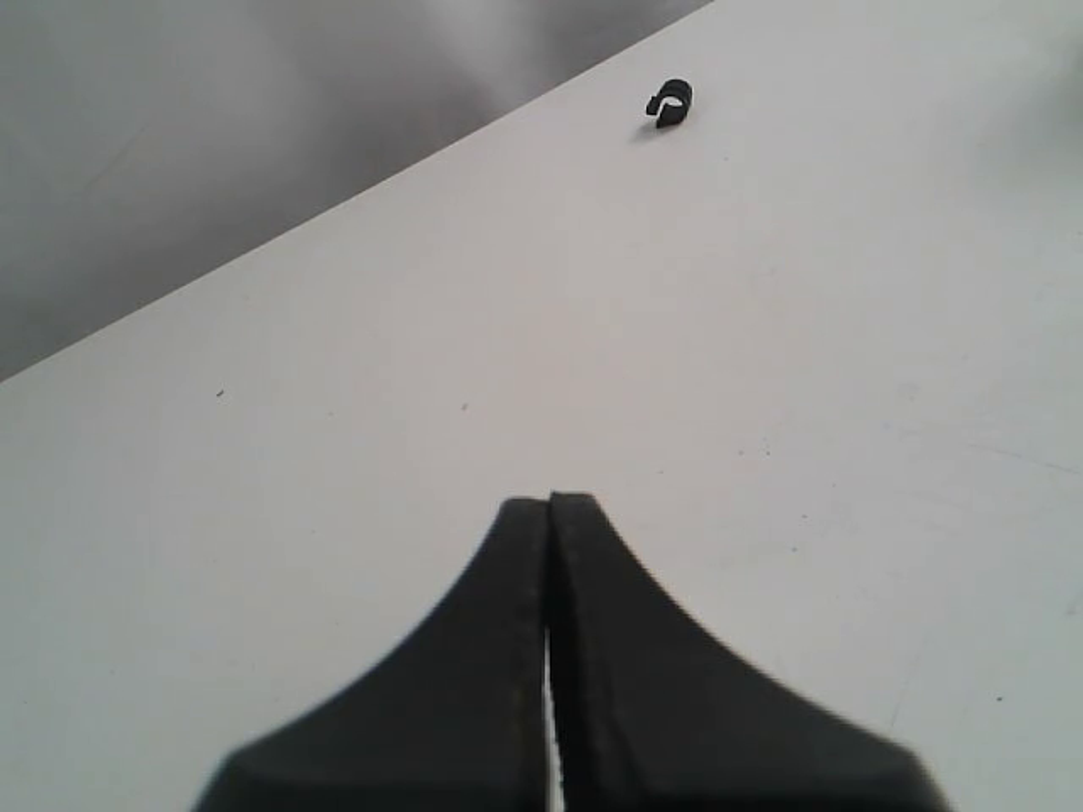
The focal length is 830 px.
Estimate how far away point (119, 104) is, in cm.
62.0
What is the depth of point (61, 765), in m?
0.356
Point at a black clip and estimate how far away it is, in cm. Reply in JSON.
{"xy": [672, 105], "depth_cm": 51.4}
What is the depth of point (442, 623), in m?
0.081
